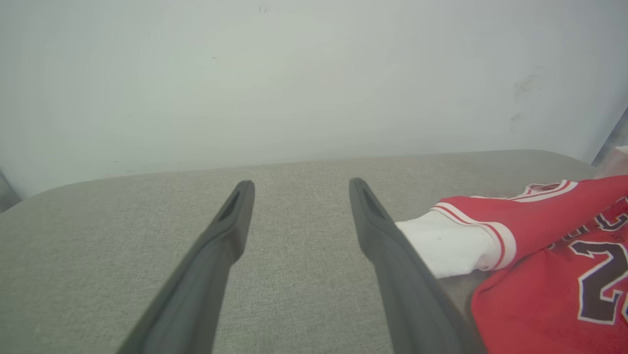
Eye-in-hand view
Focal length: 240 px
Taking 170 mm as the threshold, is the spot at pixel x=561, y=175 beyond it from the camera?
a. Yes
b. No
a

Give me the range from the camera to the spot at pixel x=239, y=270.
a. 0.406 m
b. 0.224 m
b

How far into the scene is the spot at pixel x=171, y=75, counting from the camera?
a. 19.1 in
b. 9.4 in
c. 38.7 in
a

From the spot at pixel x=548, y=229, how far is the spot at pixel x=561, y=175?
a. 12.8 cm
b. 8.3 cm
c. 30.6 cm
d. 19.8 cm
c

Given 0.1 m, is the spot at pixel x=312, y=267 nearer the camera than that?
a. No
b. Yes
a

